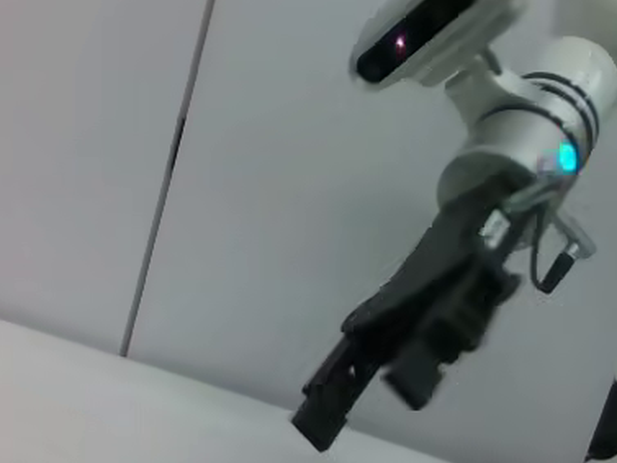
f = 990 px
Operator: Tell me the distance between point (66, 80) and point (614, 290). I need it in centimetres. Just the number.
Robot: 45.1
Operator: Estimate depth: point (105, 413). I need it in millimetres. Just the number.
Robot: 698
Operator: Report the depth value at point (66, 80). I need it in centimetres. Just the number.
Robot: 77.8
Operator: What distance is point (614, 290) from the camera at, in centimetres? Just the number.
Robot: 76.3
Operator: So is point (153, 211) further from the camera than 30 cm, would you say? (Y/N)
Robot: Y.
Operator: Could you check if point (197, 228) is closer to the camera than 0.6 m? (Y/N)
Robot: N.
